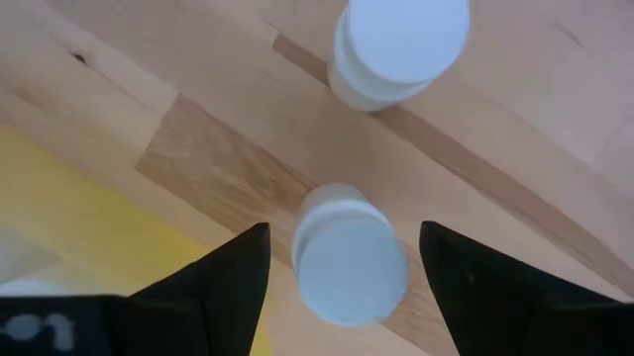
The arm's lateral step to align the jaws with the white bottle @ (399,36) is 0.013 m to the right.
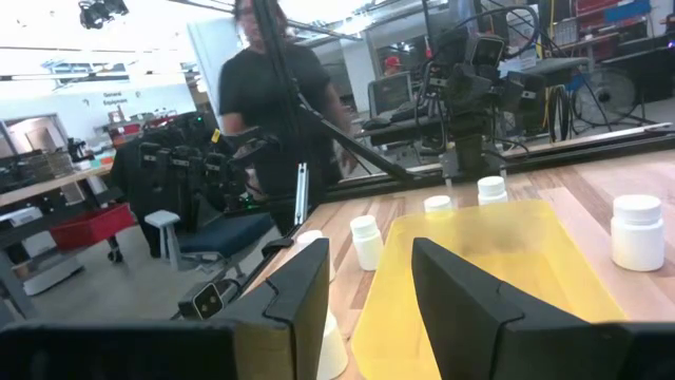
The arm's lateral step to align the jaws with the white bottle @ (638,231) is 0.282 m to the right.
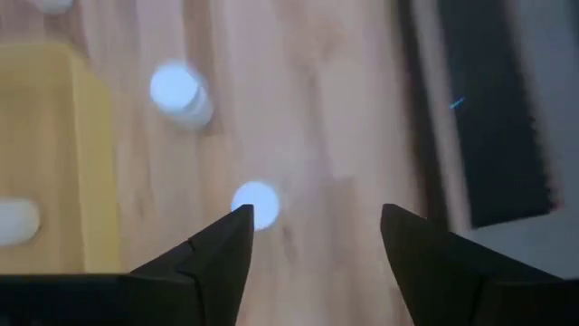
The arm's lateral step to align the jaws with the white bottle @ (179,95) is 0.096 m to the left.
